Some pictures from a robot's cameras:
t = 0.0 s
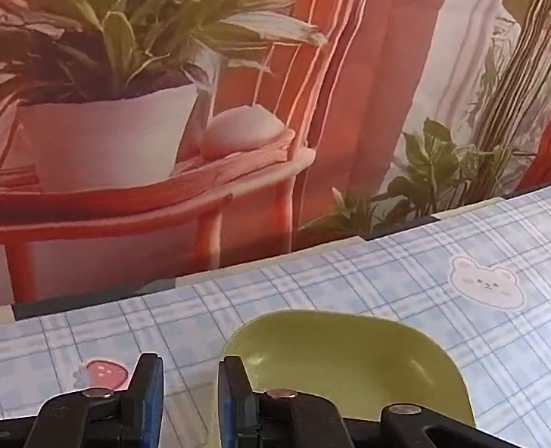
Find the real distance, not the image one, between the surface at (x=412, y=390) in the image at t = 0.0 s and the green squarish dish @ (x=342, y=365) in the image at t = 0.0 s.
~4.0cm
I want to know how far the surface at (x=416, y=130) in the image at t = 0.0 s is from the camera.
~55.2cm
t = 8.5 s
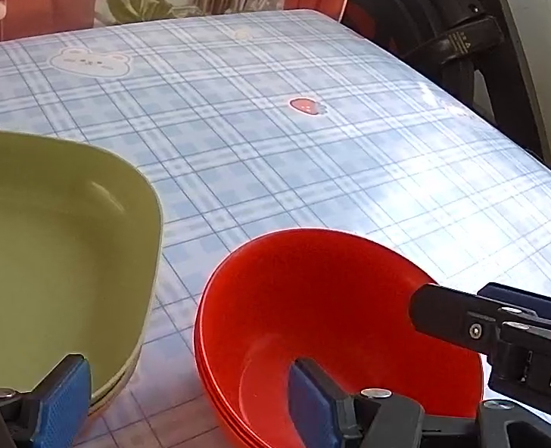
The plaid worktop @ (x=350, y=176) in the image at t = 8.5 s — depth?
~34.6cm
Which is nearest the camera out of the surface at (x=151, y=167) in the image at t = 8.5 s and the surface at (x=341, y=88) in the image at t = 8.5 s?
The surface at (x=151, y=167) in the image at t = 8.5 s
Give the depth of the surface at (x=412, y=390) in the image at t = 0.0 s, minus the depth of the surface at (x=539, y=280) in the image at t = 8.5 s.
-4.5cm
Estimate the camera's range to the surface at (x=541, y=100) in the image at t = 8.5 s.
~91.1cm
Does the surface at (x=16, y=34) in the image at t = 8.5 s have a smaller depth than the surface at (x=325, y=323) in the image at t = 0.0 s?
Nope
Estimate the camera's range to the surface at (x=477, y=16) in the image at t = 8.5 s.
~69.0cm
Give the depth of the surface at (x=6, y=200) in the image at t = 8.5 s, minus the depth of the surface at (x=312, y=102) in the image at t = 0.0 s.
-23.3cm
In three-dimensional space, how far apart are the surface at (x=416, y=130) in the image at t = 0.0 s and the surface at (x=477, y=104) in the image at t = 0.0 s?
~8.6cm
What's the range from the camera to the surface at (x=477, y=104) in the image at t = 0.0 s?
~57.2cm
